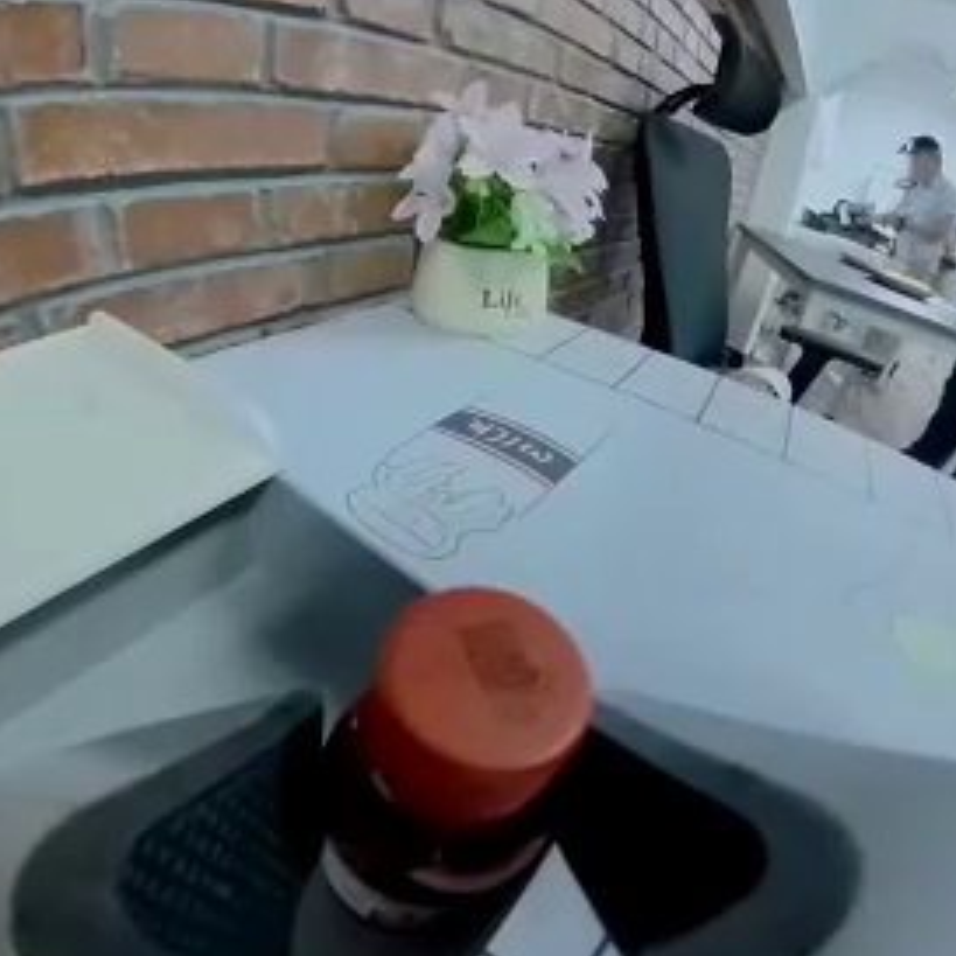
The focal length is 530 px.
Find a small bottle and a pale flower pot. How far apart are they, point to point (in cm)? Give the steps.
Small bottle: pixel (470, 719), depth ≈ 6.5 cm
Pale flower pot: pixel (463, 292), depth ≈ 44.2 cm
Offset in the image plane ≈ 16.4 cm
Depth offset = 44.2 - 6.5 = 37.7 cm
Distance = sqrt(offset in the image plane^2 + depth offset^2) = sqrt(16.4^2 + 37.7^2) = 41.1 cm
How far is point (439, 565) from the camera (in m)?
0.230
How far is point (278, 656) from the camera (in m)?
0.174
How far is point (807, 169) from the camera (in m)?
2.018
